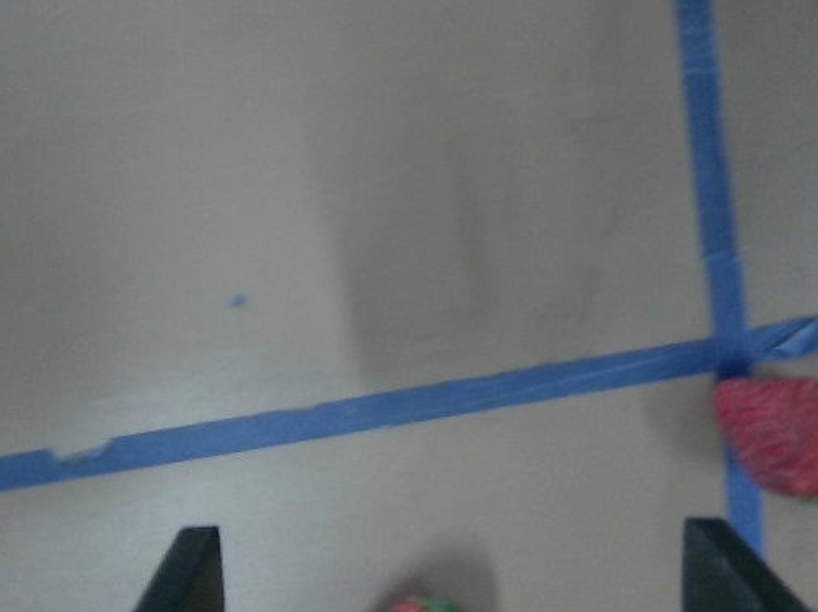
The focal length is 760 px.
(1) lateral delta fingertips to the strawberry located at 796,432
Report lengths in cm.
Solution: My estimate is 8.8 cm right.
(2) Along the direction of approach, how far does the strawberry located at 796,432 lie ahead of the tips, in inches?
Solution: Approx. 1.2 in.
